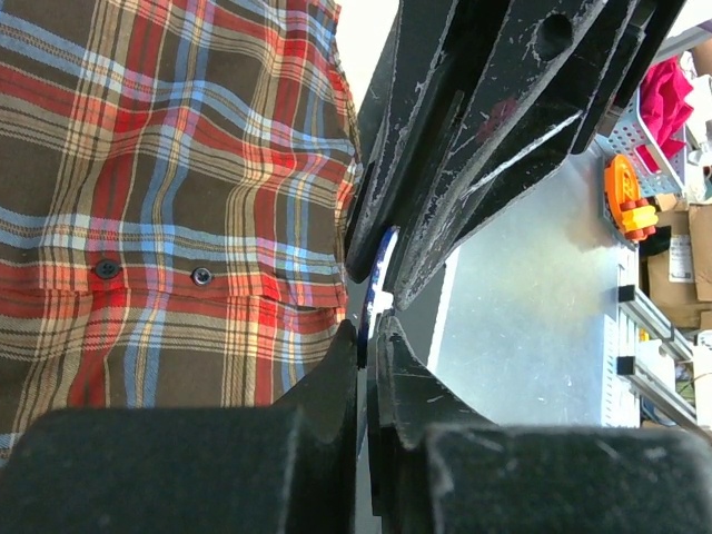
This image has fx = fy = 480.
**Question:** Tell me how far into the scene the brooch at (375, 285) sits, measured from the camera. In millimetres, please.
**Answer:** 133 millimetres

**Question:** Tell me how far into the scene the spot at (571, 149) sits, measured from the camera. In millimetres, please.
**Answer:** 157 millimetres

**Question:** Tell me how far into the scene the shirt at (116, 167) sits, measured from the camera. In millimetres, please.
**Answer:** 292 millimetres

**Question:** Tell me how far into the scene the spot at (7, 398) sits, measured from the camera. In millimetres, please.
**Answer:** 245 millimetres

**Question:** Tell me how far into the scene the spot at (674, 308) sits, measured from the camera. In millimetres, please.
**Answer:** 1144 millimetres

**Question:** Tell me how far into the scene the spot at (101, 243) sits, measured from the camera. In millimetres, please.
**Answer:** 289 millimetres

